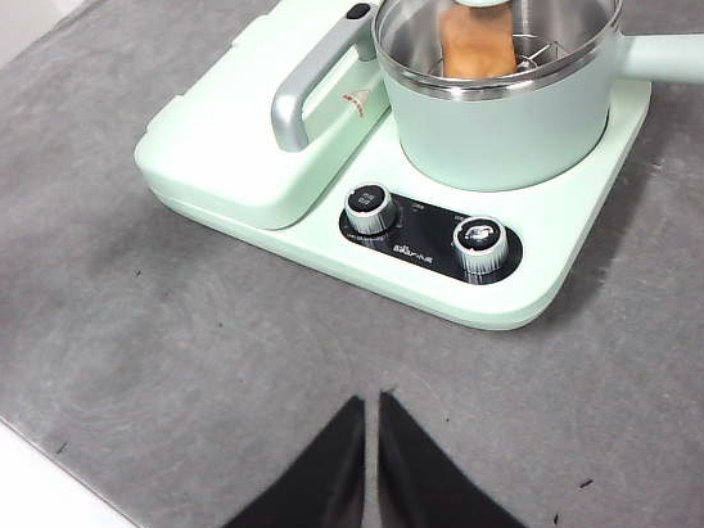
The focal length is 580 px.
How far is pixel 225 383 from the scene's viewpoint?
0.430m

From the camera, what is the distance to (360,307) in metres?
0.440

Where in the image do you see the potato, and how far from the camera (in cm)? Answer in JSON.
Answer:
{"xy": [477, 40], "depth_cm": 37.2}

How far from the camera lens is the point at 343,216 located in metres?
0.419

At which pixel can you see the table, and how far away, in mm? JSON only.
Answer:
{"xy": [141, 356], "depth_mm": 467}

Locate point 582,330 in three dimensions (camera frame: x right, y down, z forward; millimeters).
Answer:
(154, 45, 383)

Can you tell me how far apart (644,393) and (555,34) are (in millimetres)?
250

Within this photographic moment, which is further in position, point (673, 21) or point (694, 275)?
point (673, 21)

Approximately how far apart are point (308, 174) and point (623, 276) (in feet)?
0.767

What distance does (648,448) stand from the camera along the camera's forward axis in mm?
330

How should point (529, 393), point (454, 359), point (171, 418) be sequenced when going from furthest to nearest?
1. point (171, 418)
2. point (454, 359)
3. point (529, 393)

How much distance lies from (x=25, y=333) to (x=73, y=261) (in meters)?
0.078

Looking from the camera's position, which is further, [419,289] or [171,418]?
[171,418]

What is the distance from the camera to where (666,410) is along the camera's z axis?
13.37 inches

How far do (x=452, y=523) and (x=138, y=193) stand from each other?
1.889 ft

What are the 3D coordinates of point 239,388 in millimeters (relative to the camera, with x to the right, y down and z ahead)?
(-82, 91, 425)

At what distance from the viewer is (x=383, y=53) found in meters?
0.372

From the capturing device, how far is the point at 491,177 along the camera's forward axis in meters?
0.390

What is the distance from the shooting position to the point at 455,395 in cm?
37.9

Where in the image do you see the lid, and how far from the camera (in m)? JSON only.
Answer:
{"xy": [500, 19], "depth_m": 0.370}
